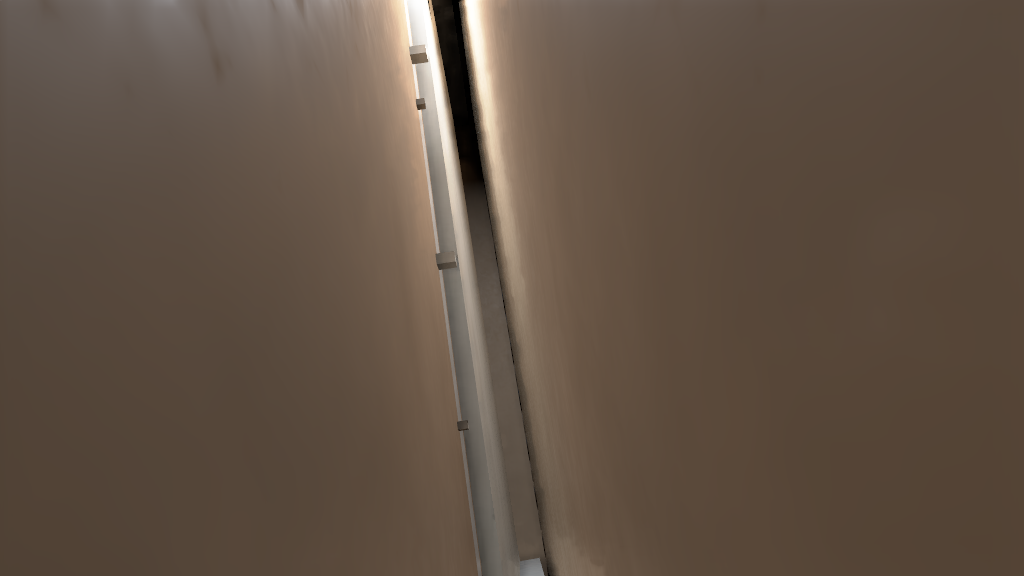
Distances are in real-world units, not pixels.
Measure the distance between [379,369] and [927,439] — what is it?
1.427ft

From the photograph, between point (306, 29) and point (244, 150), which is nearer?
point (244, 150)

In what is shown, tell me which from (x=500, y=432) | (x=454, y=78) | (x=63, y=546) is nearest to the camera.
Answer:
(x=63, y=546)

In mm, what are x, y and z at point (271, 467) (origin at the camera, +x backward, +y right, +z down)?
(-251, -101, 75)

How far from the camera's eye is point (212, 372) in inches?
8.39

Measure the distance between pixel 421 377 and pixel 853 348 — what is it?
2.152ft

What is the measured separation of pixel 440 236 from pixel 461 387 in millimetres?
366

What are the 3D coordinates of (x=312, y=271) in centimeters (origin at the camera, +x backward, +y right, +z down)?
(-35.5, -11.8, -1.0)

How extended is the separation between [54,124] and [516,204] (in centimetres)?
104.3

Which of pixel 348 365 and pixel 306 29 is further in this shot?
pixel 306 29

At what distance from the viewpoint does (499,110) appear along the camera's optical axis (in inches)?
49.12

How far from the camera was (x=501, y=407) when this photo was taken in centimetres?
337.4

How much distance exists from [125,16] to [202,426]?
13.5 cm

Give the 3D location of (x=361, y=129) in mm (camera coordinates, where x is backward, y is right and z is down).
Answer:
(-600, -151, -159)

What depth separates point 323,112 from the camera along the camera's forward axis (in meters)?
0.447

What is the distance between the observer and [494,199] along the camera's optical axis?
8.192ft

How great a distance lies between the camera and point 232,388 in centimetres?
22.7

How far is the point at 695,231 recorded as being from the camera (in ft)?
0.724

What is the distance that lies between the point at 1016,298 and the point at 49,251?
193 mm

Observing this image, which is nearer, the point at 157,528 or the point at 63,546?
the point at 63,546

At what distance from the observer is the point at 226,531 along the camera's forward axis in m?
0.205

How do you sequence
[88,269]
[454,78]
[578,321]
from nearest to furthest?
[88,269] → [578,321] → [454,78]

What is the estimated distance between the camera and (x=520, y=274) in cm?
143.0
